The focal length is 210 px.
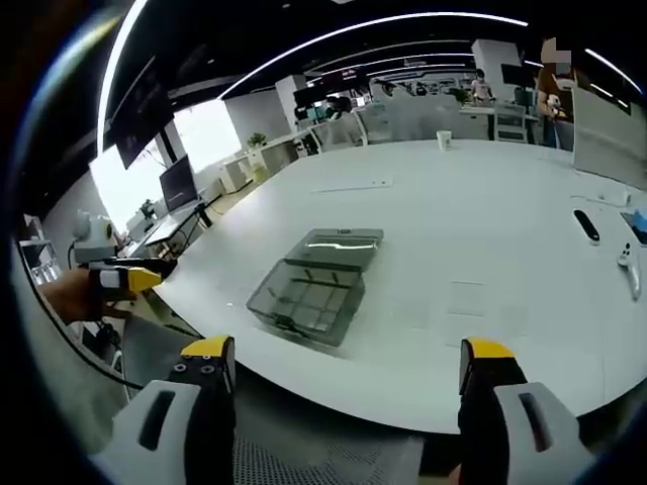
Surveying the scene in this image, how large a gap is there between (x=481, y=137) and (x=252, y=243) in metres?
2.908

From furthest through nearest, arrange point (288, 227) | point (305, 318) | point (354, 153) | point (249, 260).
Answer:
point (354, 153)
point (288, 227)
point (249, 260)
point (305, 318)

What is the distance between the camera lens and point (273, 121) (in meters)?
5.408

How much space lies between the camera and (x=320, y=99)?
3.356 meters

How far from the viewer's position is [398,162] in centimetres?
77.8

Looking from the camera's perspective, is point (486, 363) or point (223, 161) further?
point (223, 161)

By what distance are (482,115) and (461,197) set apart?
256.7 cm

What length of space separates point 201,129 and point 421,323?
18.706ft

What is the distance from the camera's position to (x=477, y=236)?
13.73 inches

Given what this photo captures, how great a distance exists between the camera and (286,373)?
0.824 ft

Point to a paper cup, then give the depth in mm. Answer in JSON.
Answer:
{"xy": [443, 138], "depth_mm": 765}

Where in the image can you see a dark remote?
(585, 224)

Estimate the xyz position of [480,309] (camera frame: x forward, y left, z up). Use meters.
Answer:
(0.241, -0.195, -0.087)

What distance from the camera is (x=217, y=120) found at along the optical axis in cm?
404.5

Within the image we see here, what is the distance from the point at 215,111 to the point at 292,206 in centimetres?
552.6

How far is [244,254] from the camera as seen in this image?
542 mm

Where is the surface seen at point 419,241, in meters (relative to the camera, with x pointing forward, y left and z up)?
(0.388, -0.150, 0.010)

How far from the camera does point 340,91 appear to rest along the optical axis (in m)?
2.492

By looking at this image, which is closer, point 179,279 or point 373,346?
point 373,346
